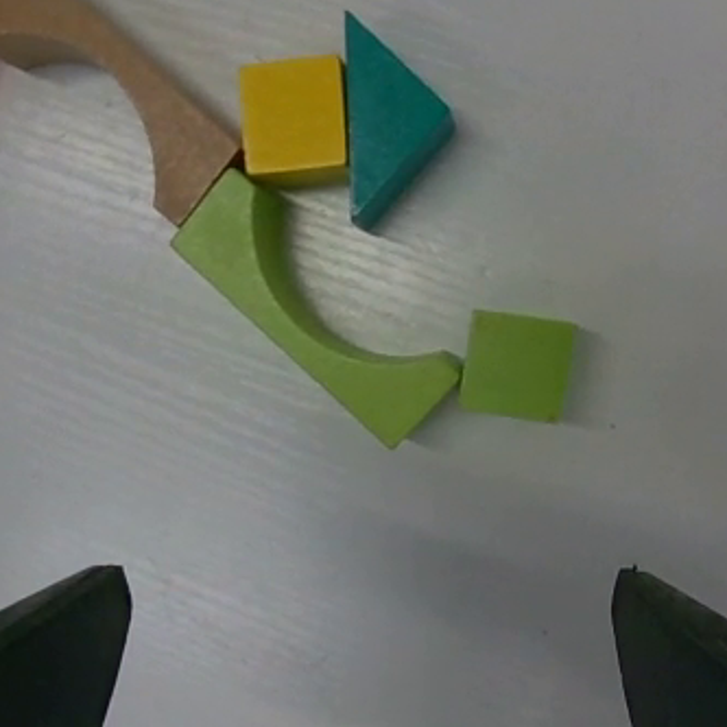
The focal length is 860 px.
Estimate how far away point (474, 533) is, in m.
0.24
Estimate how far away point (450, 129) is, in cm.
20.9
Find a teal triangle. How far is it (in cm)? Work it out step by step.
Position in the image: (396, 116)
Opposite edges: (350, 121), (452, 118)
Size in the image = sqrt((452 - 350)**2 + (121 - 118)**2) = 102 px
True size ~ 2.4 cm
Distance = focal length * true size / size in the image = 860 * 2.4 / 102 = 20.2 cm
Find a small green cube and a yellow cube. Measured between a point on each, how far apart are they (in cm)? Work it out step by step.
Small green cube: pixel (518, 367), depth ~ 20.3 cm
Yellow cube: pixel (289, 99), depth ~ 19.7 cm
Offset in the image plane ~ 8.2 cm
Depth offset = 20.3 - 19.7 = 0.6 cm
Distance = sqrt(offset in the image plane**2 + depth offset**2) = sqrt(8.2**2 + 0.6**2) = 8.2 cm
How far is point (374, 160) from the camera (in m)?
0.20
